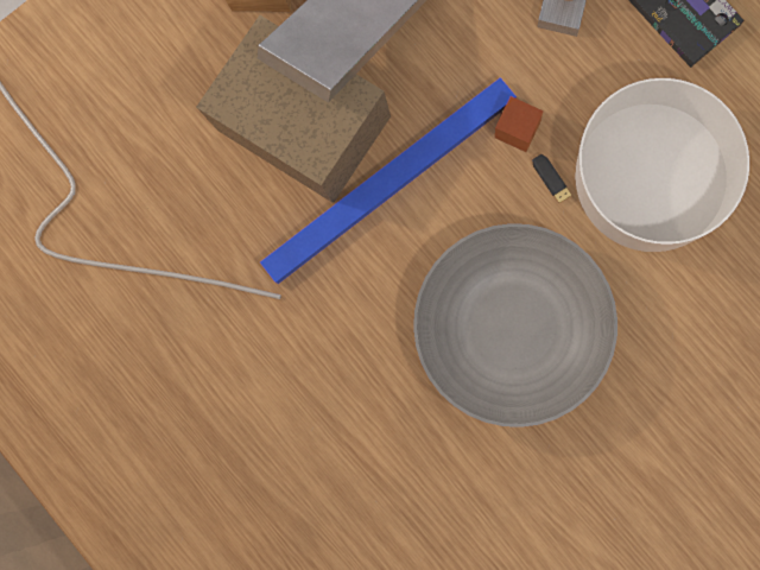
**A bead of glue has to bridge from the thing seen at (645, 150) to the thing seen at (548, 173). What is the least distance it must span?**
About 0.7 centimeters.

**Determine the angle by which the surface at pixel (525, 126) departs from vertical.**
About 90 degrees.

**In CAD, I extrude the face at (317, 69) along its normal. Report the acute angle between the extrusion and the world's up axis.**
About 27 degrees.

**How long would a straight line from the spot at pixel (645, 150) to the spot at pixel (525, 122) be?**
About 12.6 centimeters.

